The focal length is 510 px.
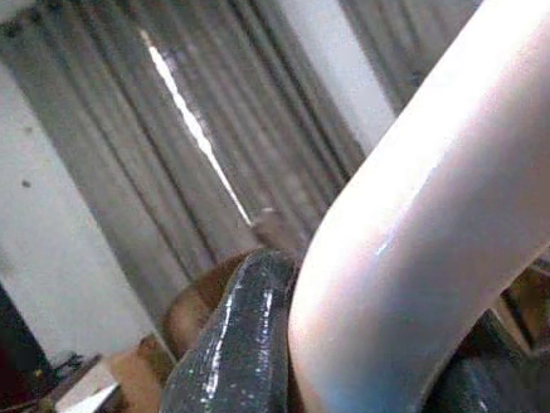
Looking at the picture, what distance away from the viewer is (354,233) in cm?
6.2

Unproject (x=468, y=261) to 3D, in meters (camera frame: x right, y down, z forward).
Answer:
(0.022, 0.006, 0.057)

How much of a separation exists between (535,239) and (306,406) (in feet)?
0.112

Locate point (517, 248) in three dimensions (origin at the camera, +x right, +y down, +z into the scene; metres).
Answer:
(0.028, 0.005, 0.058)

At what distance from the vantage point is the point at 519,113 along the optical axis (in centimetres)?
5.6

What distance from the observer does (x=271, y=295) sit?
0.222 feet

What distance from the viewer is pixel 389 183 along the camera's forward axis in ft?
0.199

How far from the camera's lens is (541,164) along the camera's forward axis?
0.056m

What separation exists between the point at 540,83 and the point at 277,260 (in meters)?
0.042

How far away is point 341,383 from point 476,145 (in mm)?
32

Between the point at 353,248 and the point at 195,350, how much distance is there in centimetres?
2.3

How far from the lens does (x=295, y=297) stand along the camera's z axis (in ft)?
0.222

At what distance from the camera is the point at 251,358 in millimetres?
58

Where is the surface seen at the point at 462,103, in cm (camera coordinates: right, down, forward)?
(2.2, -1.2, 5.8)

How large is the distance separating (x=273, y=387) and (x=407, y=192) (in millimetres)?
27

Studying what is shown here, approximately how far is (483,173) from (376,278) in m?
0.017

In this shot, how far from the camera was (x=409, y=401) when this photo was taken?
6.1 centimetres

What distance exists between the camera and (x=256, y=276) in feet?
0.235
